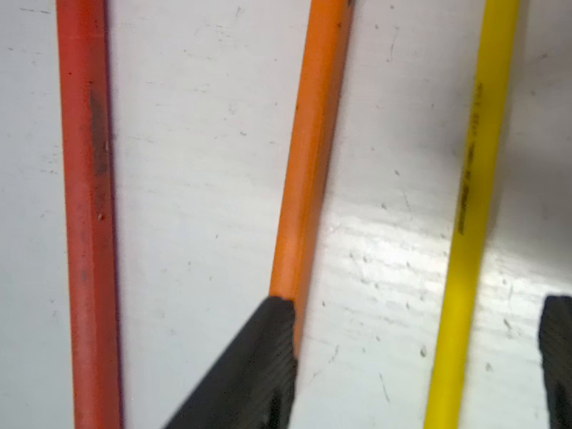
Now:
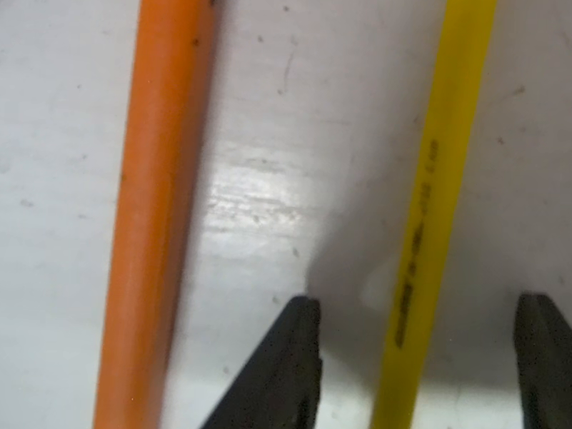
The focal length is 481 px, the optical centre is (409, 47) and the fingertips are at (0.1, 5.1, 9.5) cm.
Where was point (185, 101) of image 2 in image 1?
[333, 61]
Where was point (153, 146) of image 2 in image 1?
[315, 88]
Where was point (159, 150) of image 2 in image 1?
[318, 90]
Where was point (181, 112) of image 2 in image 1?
[330, 68]
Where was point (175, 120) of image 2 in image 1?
[327, 73]
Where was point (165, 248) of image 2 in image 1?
[318, 155]
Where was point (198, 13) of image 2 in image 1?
[341, 8]
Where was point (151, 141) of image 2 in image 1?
[314, 85]
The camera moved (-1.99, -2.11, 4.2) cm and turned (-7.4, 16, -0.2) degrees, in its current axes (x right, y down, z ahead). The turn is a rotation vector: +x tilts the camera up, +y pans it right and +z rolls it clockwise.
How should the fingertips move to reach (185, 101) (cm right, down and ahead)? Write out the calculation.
Match in image 1: (333, 61)
Lens distortion: small
Without the rotation = (333, 61) rotated by (7.4, -16, 0.2) degrees = (184, -4)
Disparity in y = -4 - 101 = -105 px
Pixels from centre = -4 - 47 = -51 px
Depth = (focal length * move down - pixels from centre * move ahead) / disparity = (481 * (-2.11) - (-51) * 4.2) / (-105) = (-1014.91 - (-214.2)) / (-105) = -800.71 / (-105) = 7.6 cm
Right of the camera = (x - centre x) * depth / focal length = (185 - 409) * 7.6 / 481 = -3.5 cm
Down from the camera = (y - centre y) * depth / focal length = (101 - 47) * 7.6 / 481 = 0.9 cm
Offset = (right, down, depth) - fingertips = (-3.5, 0.9, 7.6) - (0.1, 5.1, 9.5) = (-3.6, -4.2, -1.9) cm
Between the fingers? no
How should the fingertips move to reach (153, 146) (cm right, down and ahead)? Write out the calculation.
Match in image 1: (315, 88)
Lens distortion: small
Without the rotation = (315, 88) rotated by (7.4, -16, 0.2) degrees = (164, 26)
Disparity in y = 26 - 146 = -120 px
Pixels from centre = 26 - 47 = -21 px
Depth = (focal length * move down - pixels from centre * move ahead) / disparity = (481 * (-2.11) - (-21) * 4.2) / (-120) = (-1014.91 - (-88.2)) / (-120) = -926.71 / (-120) = 7.7 cm
Right of the camera = (x - centre x) * depth / focal length = (153 - 409) * 7.7 / 481 = -4.1 cm
Down from the camera = (y - centre y) * depth / focal length = (146 - 47) * 7.7 / 481 = 1.6 cm
Offset = (right, down, depth) - fingertips = (-4.1, 1.6, 7.7) - (0.1, 5.1, 9.5) = (-4.2, -3.5, -1.8) cm
Between the fingers? no
